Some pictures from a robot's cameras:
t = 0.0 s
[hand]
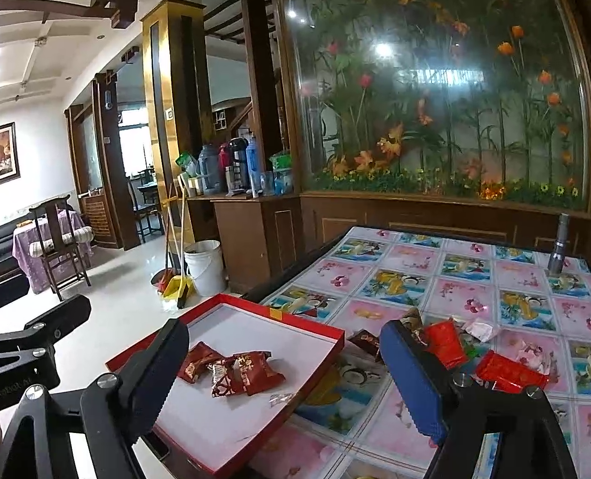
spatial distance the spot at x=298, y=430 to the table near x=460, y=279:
47 cm
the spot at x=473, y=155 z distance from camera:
124 cm
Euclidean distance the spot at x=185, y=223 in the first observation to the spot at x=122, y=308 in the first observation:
89 cm
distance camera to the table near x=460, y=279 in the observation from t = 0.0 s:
55 cm
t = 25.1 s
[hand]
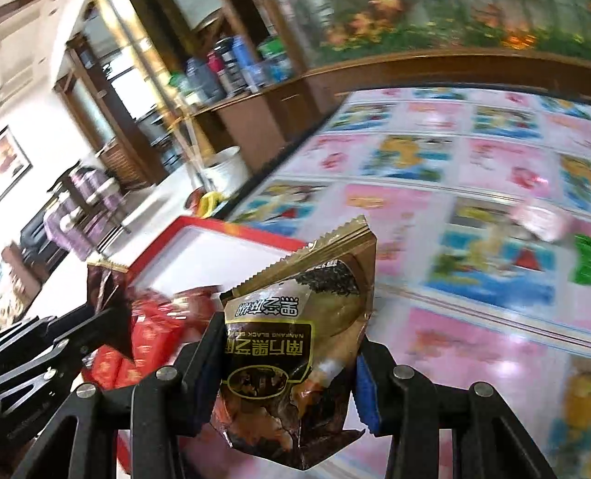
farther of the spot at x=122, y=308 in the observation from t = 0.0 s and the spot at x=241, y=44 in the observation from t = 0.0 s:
the spot at x=241, y=44 in the observation from t = 0.0 s
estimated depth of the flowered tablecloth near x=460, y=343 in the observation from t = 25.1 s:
17 cm
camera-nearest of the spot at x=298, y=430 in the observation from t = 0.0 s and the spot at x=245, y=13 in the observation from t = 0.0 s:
the spot at x=298, y=430 in the observation from t = 0.0 s
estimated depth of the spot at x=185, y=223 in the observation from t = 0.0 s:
217 cm
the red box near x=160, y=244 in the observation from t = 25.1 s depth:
40 cm
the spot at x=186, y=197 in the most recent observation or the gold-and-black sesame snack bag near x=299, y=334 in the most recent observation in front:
the gold-and-black sesame snack bag near x=299, y=334 in the most recent observation
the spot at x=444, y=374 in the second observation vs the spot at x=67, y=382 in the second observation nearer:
the spot at x=67, y=382 in the second observation
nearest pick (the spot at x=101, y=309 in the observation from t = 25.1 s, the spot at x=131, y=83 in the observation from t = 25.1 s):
the spot at x=101, y=309 in the observation from t = 25.1 s
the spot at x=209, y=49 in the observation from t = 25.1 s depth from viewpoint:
171 cm
